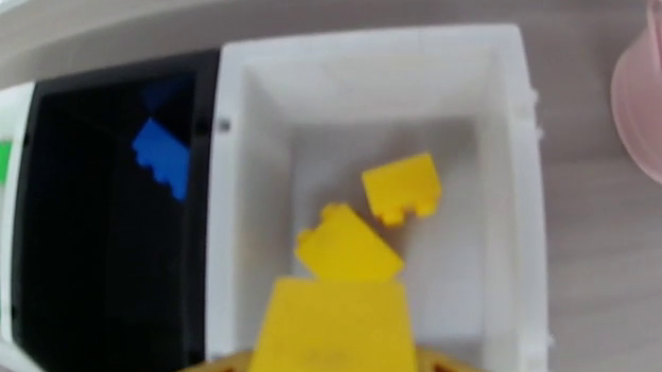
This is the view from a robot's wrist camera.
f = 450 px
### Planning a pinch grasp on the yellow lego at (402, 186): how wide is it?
2.2 cm.

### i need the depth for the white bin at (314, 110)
21.9 cm.

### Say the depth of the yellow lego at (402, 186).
19.3 cm.

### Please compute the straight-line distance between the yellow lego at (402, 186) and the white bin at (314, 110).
5.9 cm.

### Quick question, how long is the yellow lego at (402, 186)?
3.2 cm.

